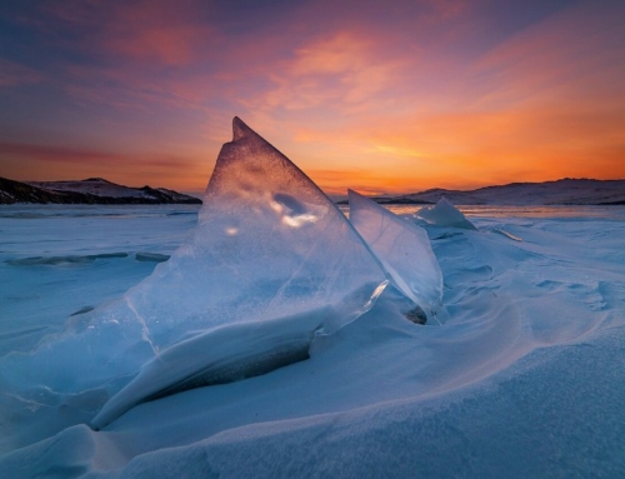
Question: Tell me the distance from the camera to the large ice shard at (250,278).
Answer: 1.45 meters.

